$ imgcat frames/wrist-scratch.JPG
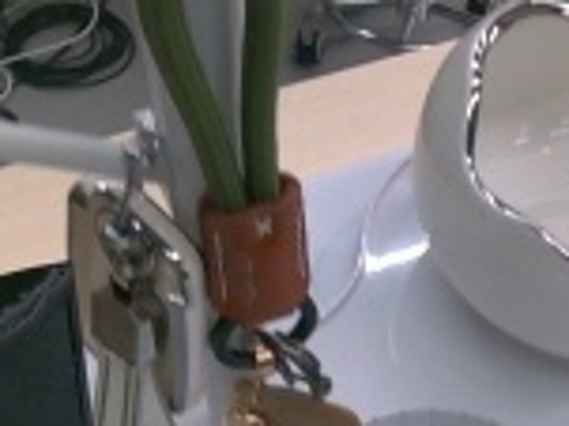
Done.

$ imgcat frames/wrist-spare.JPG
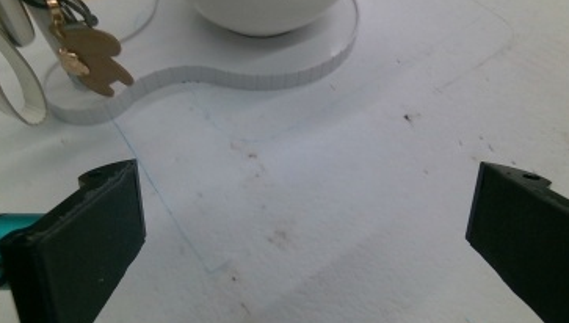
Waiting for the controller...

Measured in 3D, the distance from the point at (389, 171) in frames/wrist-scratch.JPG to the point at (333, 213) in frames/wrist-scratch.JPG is 4 centimeters.
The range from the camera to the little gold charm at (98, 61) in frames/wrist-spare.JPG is 19 centimeters.
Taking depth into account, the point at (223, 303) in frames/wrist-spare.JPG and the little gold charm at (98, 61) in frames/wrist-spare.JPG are 15 centimeters apart.
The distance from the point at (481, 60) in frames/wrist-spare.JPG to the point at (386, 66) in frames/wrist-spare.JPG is 8 centimeters.
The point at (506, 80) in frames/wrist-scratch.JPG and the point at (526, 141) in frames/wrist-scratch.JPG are 4 centimeters apart.
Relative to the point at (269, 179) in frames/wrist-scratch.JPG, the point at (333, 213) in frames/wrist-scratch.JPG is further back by 18 centimeters.
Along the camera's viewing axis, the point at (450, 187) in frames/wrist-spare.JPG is 22 centimeters out.
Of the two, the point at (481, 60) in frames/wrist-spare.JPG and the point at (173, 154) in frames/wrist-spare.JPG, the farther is the point at (481, 60) in frames/wrist-spare.JPG.
